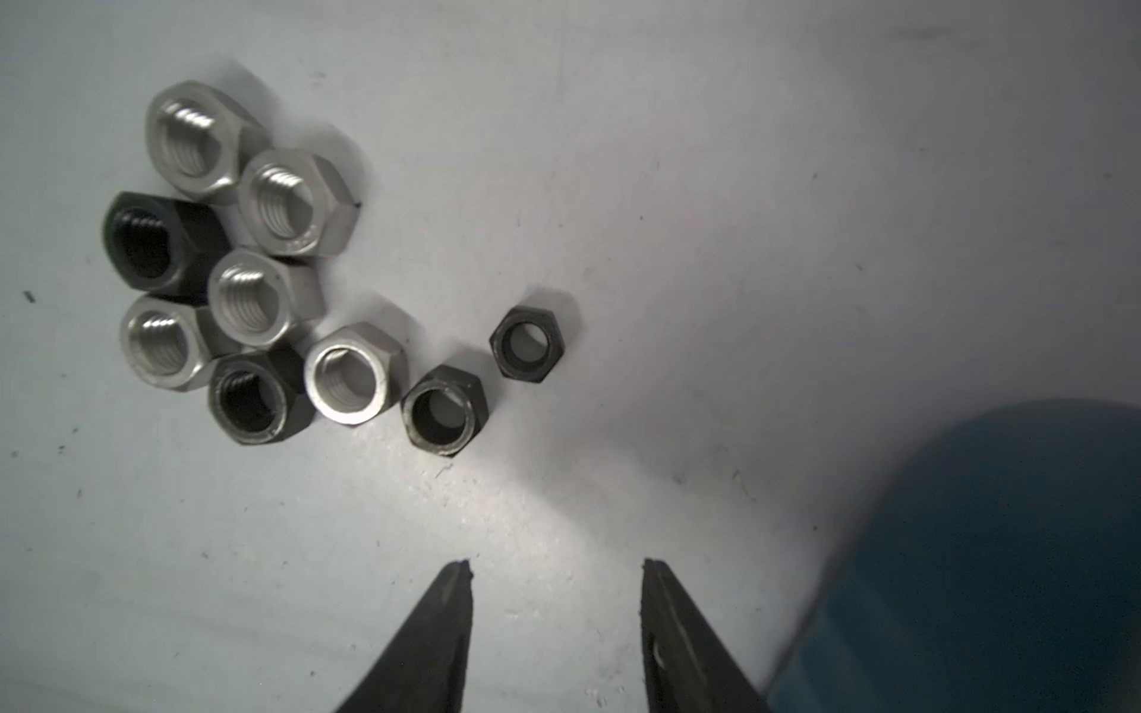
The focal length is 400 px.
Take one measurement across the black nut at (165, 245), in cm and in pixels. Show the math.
Physical size ≈ 2.3 cm
Edge pixels: (157, 294), (173, 199)
Size in pixels = sqrt((173 - 157)^2 + (294 - 199)^2) = 96 px
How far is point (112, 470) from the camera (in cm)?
12.7
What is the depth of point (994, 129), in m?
0.096
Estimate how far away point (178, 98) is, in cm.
9.7
